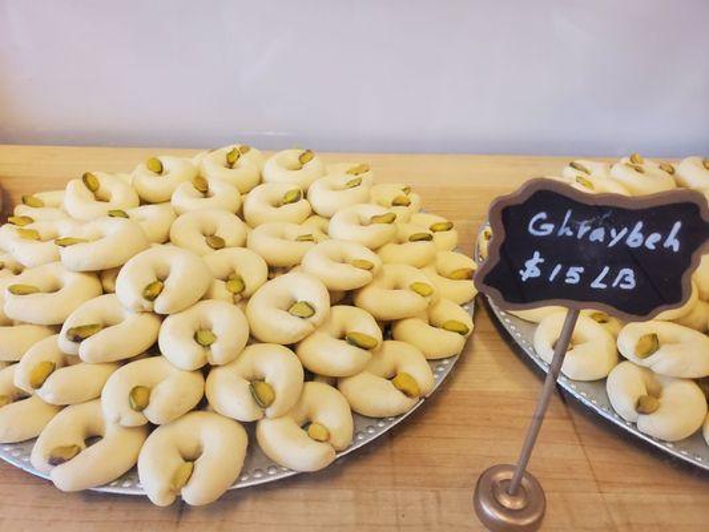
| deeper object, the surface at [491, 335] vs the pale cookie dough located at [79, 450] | the surface at [491, 335] |
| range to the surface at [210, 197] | 0.49 m |
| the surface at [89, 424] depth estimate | 0.39 m |
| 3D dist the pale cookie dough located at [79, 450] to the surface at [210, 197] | 0.16 m |
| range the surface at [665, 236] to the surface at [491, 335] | 0.18 m |
